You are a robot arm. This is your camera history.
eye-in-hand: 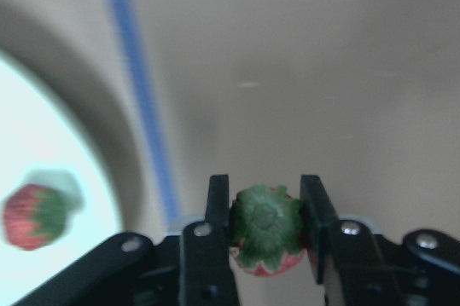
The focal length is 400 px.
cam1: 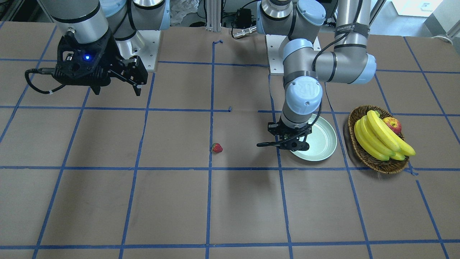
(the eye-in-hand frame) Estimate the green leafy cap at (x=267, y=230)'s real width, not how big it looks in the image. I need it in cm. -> 2.3 centimetres
